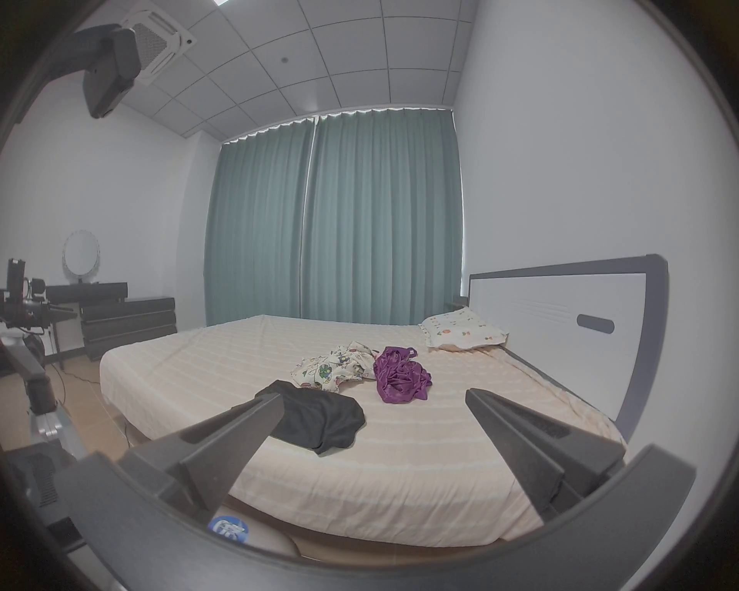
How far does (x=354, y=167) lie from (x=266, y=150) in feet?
4.229

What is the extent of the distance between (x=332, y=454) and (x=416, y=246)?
187.7 centimetres

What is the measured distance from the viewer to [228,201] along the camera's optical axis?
2.199 m

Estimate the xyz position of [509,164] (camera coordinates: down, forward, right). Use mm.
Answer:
(-759, 873, 812)

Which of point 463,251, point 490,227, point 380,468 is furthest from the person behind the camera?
point 463,251

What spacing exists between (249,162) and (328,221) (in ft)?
5.066

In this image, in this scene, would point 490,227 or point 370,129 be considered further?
point 370,129

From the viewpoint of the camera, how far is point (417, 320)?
199.3 centimetres

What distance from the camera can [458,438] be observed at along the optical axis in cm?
38.5

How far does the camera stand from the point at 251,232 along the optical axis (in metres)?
2.176

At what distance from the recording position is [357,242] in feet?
6.601

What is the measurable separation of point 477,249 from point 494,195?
466 millimetres

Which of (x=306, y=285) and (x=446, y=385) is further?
(x=306, y=285)

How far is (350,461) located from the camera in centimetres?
33.7

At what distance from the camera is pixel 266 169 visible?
2.096m

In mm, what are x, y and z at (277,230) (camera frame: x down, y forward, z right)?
(-759, 2125, -1051)

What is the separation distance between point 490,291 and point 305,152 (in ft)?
7.993

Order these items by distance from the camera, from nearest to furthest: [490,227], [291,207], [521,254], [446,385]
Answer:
1. [446,385]
2. [521,254]
3. [490,227]
4. [291,207]

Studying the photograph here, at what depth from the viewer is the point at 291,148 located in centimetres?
203.3

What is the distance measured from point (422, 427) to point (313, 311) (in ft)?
6.072

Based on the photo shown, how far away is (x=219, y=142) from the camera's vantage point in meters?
2.096

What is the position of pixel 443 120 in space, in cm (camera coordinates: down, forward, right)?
(-203.3, 176.6, 86.4)
